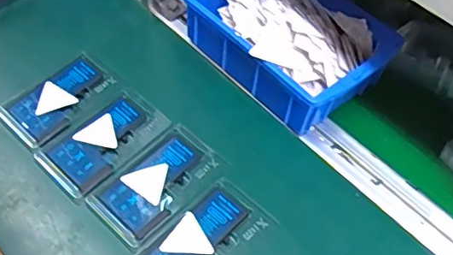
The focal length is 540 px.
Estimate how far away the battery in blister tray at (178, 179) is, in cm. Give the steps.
Opposite edges: (109, 226), (201, 142)
Actual size ≈ 11.9 cm
Size in pixels = √((201 - 109)² + (226 - 142)²) = 125 px
Distance from the camera = focal length × actual size / size in pixels = 540 × 11.9 / 125 = 51.4 cm
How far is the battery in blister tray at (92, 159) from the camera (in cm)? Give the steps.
Opposite edges: (53, 179), (150, 107)
Actual size ≈ 12.2 cm
Size in pixels = √((150 - 53)² + (179 - 107)²) = 121 px
Distance from the camera = focal length × actual size / size in pixels = 540 × 12.2 / 121 = 54.4 cm
